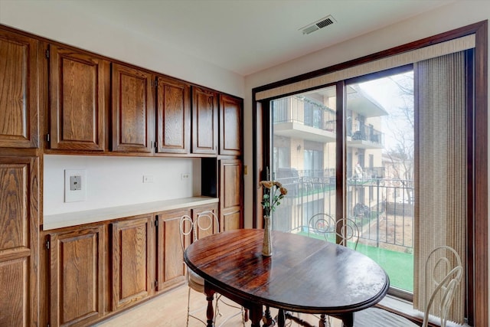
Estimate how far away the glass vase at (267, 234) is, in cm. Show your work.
Endpoints: (269, 216), (266, 256)
Actual span ≈ 26.9 cm
Span in the image = √((269 - 266)² + (256 - 216)²) = 40 px
Focal length ≈ 240 px
Distance from the camera = focal length · actual span / span in the image = 240 · 26.9 / 40 = 161.4 cm
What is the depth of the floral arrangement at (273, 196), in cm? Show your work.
Endpoints: (268, 180), (268, 216)
Actual span ≈ 23.9 cm
Span in the image = 216 - 180 = 36 px
Distance from the camera = focal length · actual span / span in the image = 240 · 23.9 / 36 = 159.3 cm
